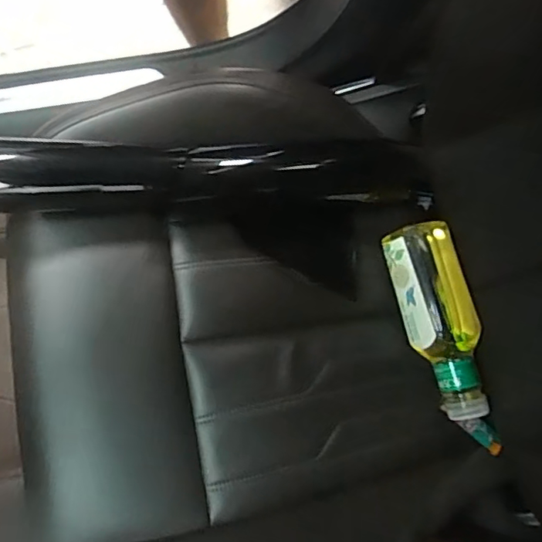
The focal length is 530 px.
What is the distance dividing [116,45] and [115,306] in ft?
2.89

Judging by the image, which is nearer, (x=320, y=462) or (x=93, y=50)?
(x=320, y=462)

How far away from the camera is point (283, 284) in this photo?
0.58m

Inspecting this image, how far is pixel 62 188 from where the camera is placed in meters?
0.53

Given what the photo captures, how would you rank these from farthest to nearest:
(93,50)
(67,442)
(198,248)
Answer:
(93,50), (198,248), (67,442)

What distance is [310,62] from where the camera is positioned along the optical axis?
66.1 cm

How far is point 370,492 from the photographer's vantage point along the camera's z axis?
522mm

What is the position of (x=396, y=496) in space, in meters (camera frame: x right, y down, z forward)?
(0.119, 0.215, 0.521)

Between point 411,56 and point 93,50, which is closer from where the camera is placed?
point 411,56

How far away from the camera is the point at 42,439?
0.50 meters

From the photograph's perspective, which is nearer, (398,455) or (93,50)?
(398,455)

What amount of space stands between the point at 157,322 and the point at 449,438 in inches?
12.98

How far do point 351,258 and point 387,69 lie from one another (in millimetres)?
233

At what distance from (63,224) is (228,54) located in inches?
13.91

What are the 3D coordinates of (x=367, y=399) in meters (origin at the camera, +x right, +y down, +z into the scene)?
(0.099, 0.133, 0.560)

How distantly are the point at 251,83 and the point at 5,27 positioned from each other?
86.4 centimetres

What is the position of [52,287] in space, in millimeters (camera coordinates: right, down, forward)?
(-221, 17, 520)

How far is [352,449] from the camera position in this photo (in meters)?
0.54

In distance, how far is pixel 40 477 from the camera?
1.605 feet

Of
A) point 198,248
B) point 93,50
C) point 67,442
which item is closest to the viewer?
point 67,442

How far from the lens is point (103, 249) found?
527 millimetres

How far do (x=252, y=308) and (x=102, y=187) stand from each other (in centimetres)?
20.2

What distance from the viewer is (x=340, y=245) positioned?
0.61 m
